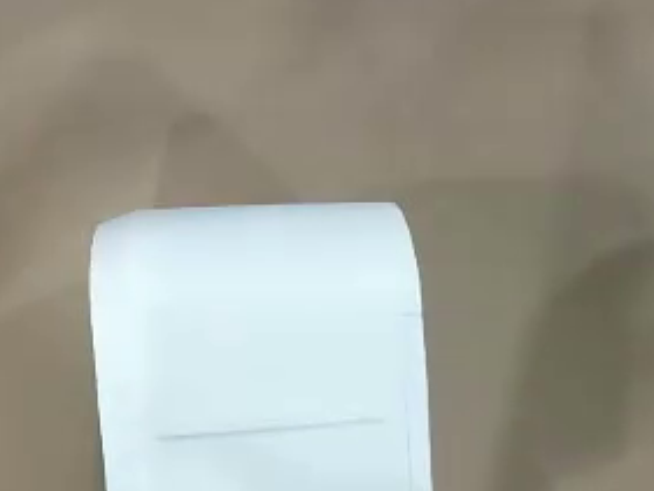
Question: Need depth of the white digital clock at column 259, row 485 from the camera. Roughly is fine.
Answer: Relative to the camera, the white digital clock at column 259, row 485 sits at a depth of 112 mm.

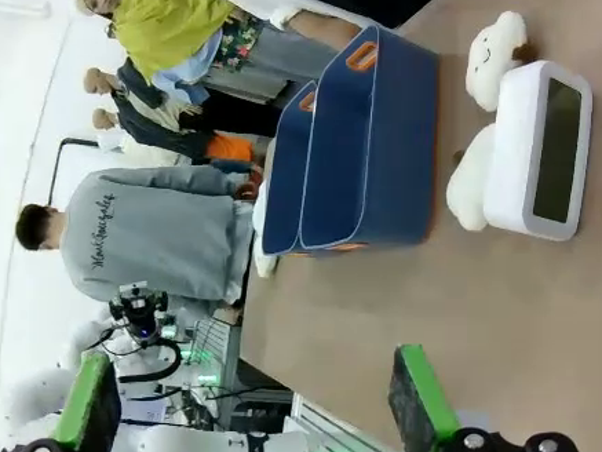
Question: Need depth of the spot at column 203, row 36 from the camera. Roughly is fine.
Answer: Relative to the camera, the spot at column 203, row 36 sits at a depth of 2139 mm.

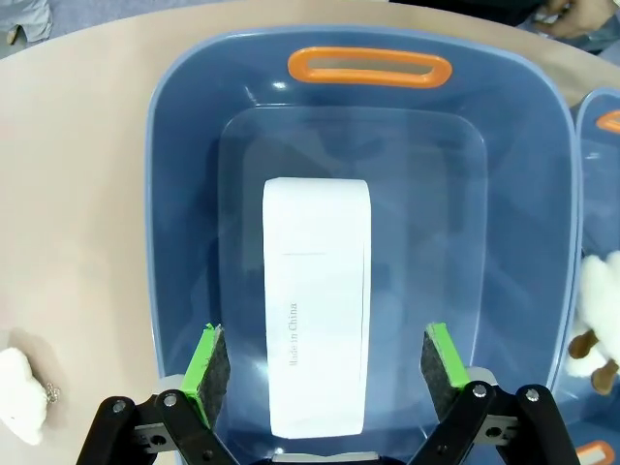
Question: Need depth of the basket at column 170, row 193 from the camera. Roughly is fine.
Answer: Relative to the camera, the basket at column 170, row 193 sits at a depth of 154 mm.

